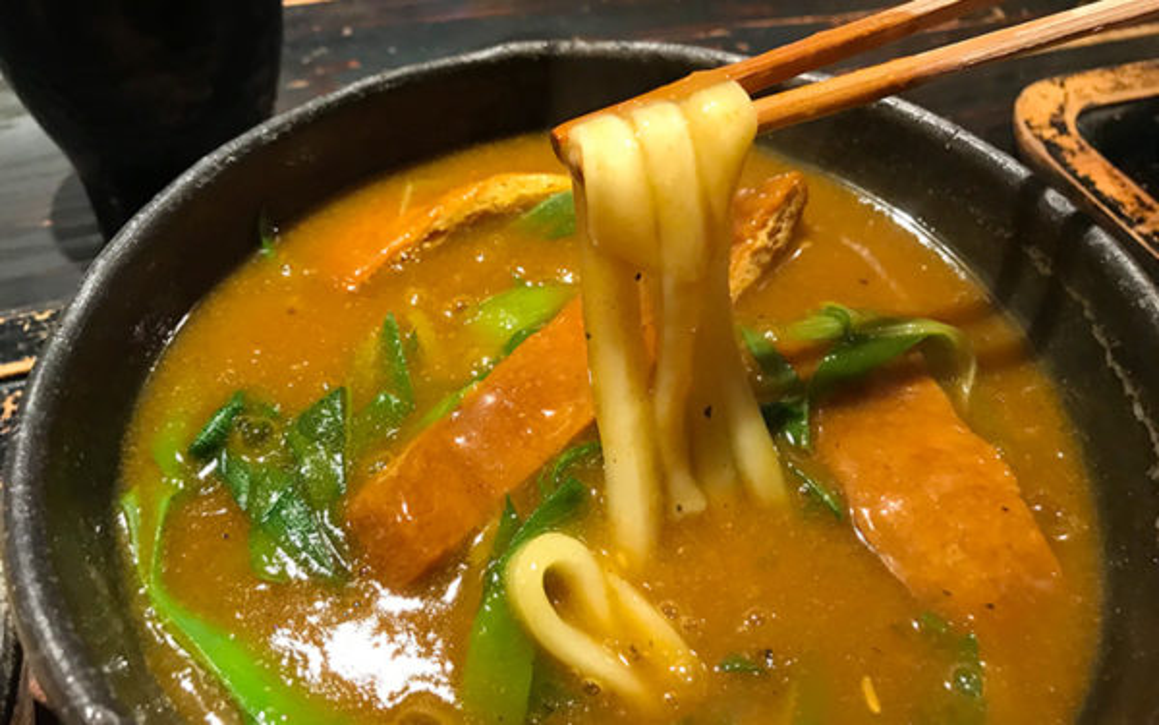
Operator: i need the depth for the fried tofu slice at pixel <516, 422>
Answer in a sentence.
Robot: The distance from the camera to the fried tofu slice at pixel <516, 422> is 26.4 centimeters.
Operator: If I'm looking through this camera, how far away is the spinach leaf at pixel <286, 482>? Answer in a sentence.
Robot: Judging by eye, the spinach leaf at pixel <286, 482> is 26.1 centimeters from the camera.
